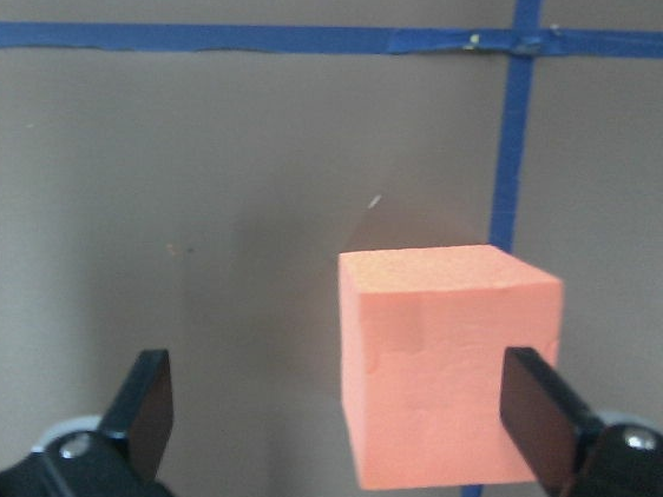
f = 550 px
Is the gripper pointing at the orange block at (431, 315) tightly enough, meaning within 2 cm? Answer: no
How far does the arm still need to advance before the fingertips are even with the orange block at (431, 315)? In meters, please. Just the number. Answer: 0.006
